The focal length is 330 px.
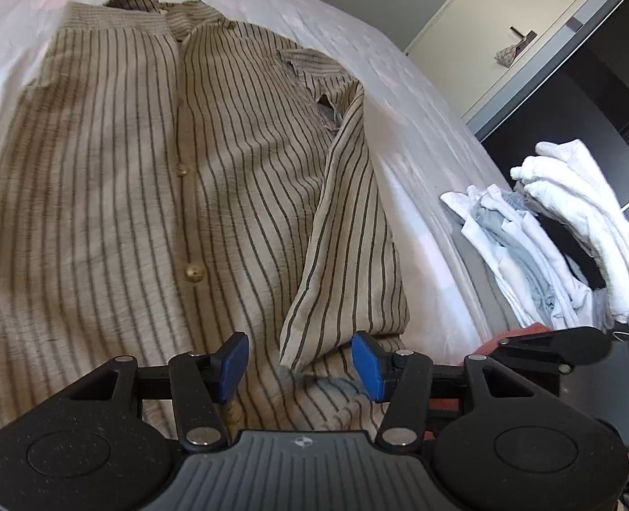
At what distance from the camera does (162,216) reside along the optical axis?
0.224 meters

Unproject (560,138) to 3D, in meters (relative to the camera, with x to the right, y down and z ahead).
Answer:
(1.390, -0.667, 1.421)

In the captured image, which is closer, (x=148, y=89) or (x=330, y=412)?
(x=330, y=412)

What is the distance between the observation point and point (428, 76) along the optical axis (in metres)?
2.078

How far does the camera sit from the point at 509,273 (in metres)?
0.399

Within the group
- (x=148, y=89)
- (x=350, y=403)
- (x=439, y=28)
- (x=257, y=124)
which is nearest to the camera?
(x=350, y=403)

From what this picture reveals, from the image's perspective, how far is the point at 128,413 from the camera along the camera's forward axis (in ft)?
0.197

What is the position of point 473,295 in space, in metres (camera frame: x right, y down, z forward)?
(0.207, 0.051, 0.397)

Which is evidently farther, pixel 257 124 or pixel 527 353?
pixel 257 124

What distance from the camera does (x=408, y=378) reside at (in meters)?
0.084

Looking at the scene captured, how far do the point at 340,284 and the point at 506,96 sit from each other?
2.025 metres

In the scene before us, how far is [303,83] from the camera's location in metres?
0.482

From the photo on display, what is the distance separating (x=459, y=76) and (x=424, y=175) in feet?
6.227

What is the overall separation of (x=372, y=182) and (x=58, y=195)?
33.7 cm

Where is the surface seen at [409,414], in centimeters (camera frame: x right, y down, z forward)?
(2.2, 3.6, 6.8)

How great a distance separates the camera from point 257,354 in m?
0.213

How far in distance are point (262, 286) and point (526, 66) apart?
6.996 ft

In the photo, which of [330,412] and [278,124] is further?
[278,124]

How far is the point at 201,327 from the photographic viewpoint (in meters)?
0.200

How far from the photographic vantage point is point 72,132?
217 mm

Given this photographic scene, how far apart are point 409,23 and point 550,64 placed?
3.624ft

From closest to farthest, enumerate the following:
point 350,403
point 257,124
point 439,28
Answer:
1. point 350,403
2. point 257,124
3. point 439,28

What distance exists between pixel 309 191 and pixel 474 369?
26.6 centimetres
